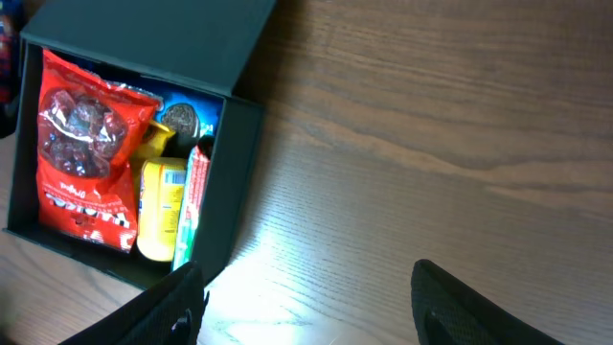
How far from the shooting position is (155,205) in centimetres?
27.9

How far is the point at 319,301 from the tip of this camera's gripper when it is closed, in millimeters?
245

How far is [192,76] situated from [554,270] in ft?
1.121

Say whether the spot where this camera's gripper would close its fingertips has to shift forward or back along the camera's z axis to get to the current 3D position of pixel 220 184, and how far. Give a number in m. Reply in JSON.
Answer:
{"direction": "forward", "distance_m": 0.169}

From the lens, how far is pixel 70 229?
11.82 inches

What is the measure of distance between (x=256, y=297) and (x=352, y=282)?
107mm

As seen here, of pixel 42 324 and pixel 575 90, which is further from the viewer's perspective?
pixel 42 324

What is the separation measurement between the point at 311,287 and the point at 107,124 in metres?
0.245

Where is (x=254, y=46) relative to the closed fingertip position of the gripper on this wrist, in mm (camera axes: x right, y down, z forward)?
(-38, -131, 145)

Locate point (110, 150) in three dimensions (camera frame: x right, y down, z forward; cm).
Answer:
(-17.2, -1.8, 27.6)

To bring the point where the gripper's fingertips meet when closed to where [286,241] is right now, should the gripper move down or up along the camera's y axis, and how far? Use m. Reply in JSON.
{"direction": "down", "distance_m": 0.038}

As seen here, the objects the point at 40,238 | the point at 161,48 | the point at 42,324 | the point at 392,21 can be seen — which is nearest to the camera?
the point at 161,48

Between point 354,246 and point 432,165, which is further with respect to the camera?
point 354,246

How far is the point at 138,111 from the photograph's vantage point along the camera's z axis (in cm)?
27.1

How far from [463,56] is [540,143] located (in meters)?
0.098

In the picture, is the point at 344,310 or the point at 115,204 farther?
the point at 344,310

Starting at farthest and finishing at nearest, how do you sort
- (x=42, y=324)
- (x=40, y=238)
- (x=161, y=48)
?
(x=42, y=324), (x=40, y=238), (x=161, y=48)

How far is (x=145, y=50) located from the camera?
24.6cm

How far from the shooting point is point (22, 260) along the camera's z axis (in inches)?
15.92

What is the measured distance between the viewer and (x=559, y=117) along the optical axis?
252 millimetres

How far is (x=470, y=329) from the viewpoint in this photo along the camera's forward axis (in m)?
0.063

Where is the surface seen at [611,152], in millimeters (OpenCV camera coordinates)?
(247, -15, 247)

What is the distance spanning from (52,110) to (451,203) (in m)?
0.364

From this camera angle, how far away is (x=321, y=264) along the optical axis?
0.313 metres

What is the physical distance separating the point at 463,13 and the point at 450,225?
18.3 cm

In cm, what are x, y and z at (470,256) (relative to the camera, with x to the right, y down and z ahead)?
(15.2, 7.7, 28.0)

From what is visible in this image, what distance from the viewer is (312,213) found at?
0.309 m
